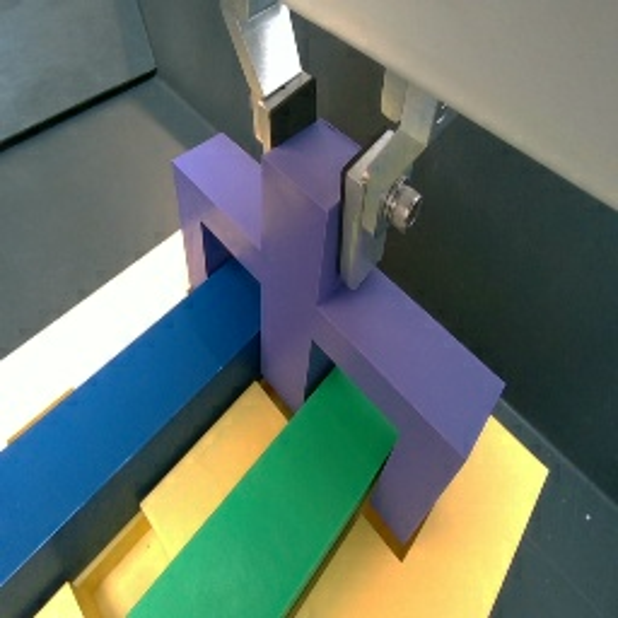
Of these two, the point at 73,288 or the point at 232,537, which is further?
the point at 73,288

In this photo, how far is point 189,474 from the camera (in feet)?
0.565

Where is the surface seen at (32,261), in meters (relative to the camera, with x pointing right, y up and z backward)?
(-0.213, 0.028, -0.295)

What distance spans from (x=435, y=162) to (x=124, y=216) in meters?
0.255

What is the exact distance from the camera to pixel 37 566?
0.134 metres

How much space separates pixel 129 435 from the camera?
15.2 cm

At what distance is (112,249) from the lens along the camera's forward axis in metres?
0.306

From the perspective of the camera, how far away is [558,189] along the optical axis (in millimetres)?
209

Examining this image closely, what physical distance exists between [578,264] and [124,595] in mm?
269

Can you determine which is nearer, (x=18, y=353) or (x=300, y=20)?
(x=18, y=353)

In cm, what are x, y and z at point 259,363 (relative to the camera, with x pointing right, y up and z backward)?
(-2.2, -2.1, -19.8)

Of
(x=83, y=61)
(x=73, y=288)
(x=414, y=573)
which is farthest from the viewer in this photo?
(x=83, y=61)

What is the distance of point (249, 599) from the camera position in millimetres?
129

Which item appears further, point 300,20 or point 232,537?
point 300,20

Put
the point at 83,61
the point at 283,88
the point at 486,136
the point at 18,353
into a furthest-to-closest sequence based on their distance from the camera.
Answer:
the point at 83,61 > the point at 486,136 > the point at 18,353 > the point at 283,88

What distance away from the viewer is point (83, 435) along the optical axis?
151 mm

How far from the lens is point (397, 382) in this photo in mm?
127

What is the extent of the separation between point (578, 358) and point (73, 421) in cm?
27.2

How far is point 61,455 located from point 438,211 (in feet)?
0.791

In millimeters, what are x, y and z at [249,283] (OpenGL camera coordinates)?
(-27, 10, -194)

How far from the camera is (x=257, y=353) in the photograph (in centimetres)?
19.0

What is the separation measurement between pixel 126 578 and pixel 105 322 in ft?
0.328

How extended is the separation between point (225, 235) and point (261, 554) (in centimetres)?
9.9
